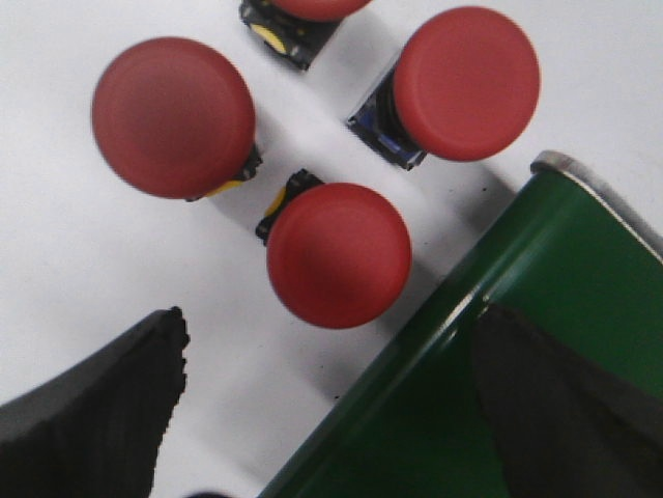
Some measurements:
how far away is point (426,70) from the camera in this shot
In cm, please.
12.8
how far away is point (502,167) from the camera in this shot
In cm, please.
21.1
how far away is point (296,381) from the camera in this shot
In cm, please.
21.2
how far away is point (23,459) from the camera in this shot
In cm, please.
6.2
